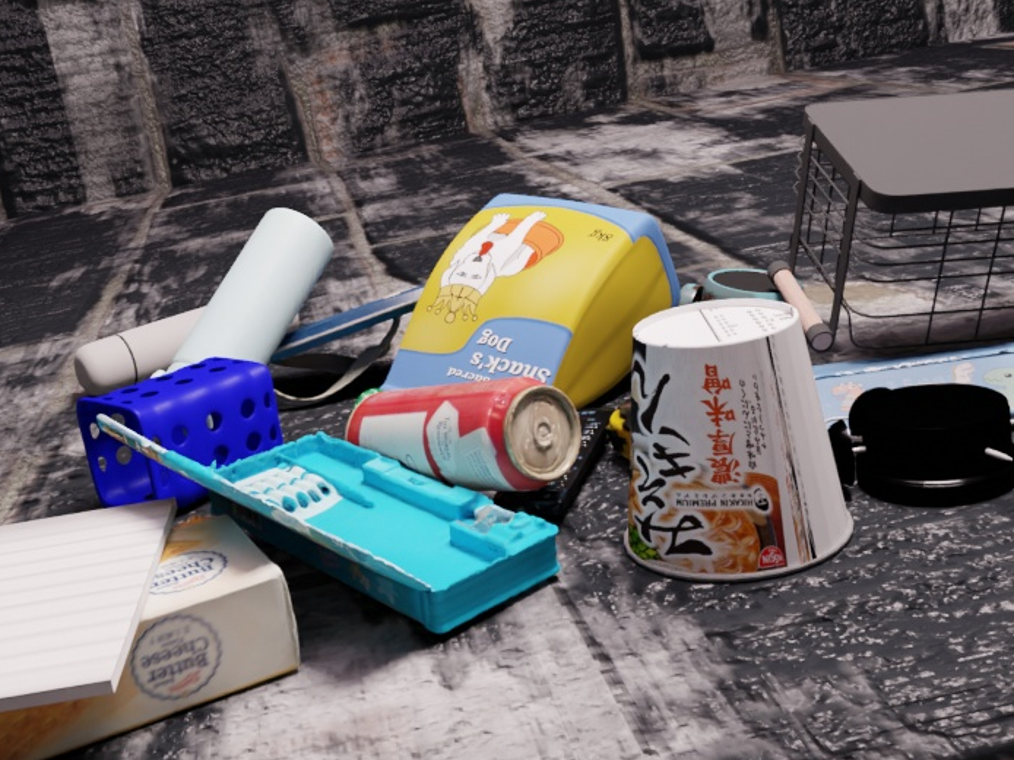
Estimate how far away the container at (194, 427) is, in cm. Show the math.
Opposite edges: (88, 466), (278, 409)
True size across the line of sight ≈ 14.0 cm
Size in the image = √((278 - 88)² + (466 - 409)²) = 198 px
Focal length ≈ 1340 px
Depth = focal length × true size / size in the image = 1340 × 14.0 / 198 = 94.7 cm
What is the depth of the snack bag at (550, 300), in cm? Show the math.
Opposite edges: (417, 300), (677, 300)
True size across the line of sight ≈ 19.6 cm
Size in the image = 677 - 417 = 260 px
Depth = focal length × true size / size in the image = 1340 × 19.6 / 260 = 101.0 cm
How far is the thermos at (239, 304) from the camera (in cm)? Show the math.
Opposite edges: (279, 207), (176, 373)
True size across the line of sight ≈ 15.7 cm
Size in the image = √((279 - 176)² + (373 - 207)²) = 195 px
Depth = focal length × true size / size in the image = 1340 × 15.7 / 195 = 107.9 cm
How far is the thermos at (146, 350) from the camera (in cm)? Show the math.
Opposite edges: (74, 358), (202, 314)
True size across the line of sight ≈ 13.1 cm
Size in the image = √((202 - 74)² + (358 - 314)²) = 135 px
Depth = focal length × true size / size in the image = 1340 × 13.1 / 135 = 130.0 cm
